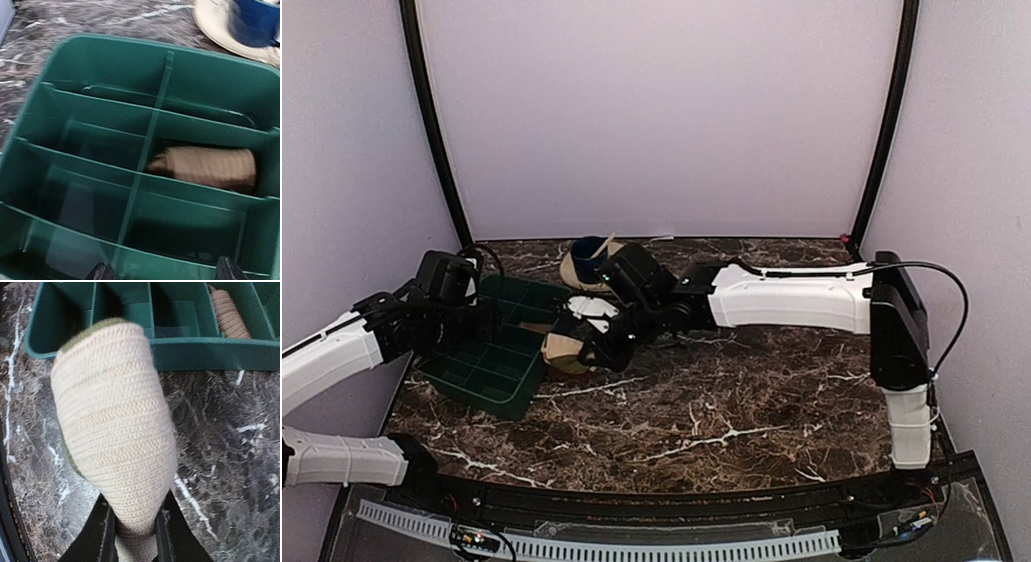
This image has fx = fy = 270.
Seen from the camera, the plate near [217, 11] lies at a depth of 0.358 metres.
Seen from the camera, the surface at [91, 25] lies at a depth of 0.379 metres.
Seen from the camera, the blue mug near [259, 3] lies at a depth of 0.250 metres.
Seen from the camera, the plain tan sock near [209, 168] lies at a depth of 0.232 metres.
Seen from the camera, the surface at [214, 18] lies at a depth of 0.349 metres.
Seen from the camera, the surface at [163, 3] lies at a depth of 0.388 metres.
